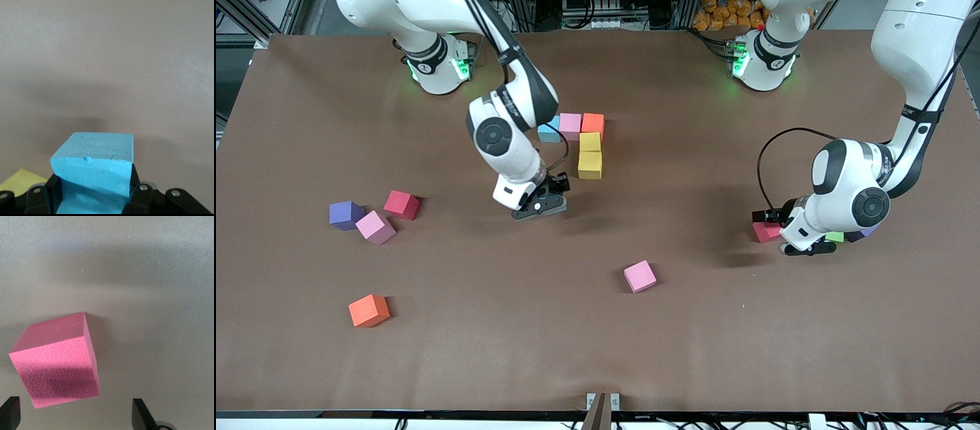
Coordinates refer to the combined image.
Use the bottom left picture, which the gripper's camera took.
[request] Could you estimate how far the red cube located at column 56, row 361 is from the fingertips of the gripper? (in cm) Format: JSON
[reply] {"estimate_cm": 4.7}
